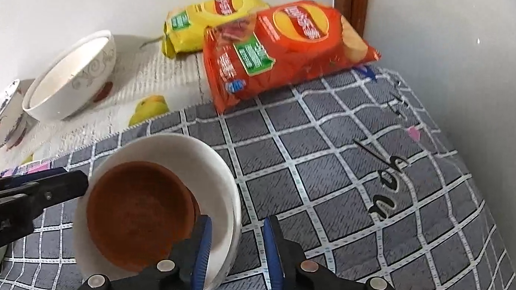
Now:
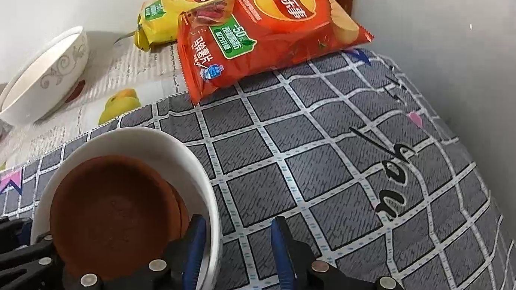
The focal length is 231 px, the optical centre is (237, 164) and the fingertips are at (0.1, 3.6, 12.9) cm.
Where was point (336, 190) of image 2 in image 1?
[337, 193]
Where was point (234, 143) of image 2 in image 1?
[252, 149]
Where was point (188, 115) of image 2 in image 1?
[212, 122]
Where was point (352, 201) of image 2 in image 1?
[349, 202]
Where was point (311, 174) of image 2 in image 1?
[317, 178]
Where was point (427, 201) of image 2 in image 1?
[416, 207]
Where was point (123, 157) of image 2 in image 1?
[151, 163]
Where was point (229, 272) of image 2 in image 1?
[244, 257]
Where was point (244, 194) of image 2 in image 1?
[260, 193]
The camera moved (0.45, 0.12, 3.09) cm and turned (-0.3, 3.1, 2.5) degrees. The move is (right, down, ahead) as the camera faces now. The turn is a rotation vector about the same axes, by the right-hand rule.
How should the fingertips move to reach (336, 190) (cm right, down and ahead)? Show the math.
Same point in image 1: (337, 193)
Lens distortion: small
With the camera's turn undone = (337, 193) rotated by (0.3, -3.1, -2.5) degrees = (324, 187)
Parallax in x = 324 − 336 = -12 px
Pixels from centre = 324 − 237 = 87 px
Depth = (focal length × move right − pixels from centre × move ahead) ÷ parallax = (231 × 0.45 − 87 × 3.09) ÷ (-12) = (103.95 − 268.83) ÷ (-12) = -164.88 ÷ (-12) = 13.7 cm
Right of the camera ≈ 6.3 cm
Down from the camera ≈ 1.7 cm
Offset = (right, down, depth) − fingertips = (6.3, 1.7, 13.7) − (0.1, 3.6, 12.9) = (6.2, -1.9, 0.8) cm
Would closing now pinch that exact spot? no
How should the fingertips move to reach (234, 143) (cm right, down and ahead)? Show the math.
Same point in image 1: (252, 149)
Lens distortion: small
With the camera's turn undone = (252, 149) rotated by (0.3, -3.1, -2.5) degrees = (239, 147)
Parallax in x = 239 − 234 = 5 px, too small to triangulate
Depth by eye ≈ 17.8 cm
Right of the camera = (x − centre x) × depth ÷ focal length = (234 − 237) × 17.8 ÷ 231 = -0.2 cm
Down from the camera = (y − centre y) × depth ÷ focal length = (143 − 164) × 17.8 ÷ 231 = -1.6 cm
Offset = (right, down, depth) − fingertips = (-0.2, -1.6, 17.8) − (0.1, 3.6, 12.9) = (-0.3, -5.2, 4.9) cm
Would closing now pinch that exact spot? no
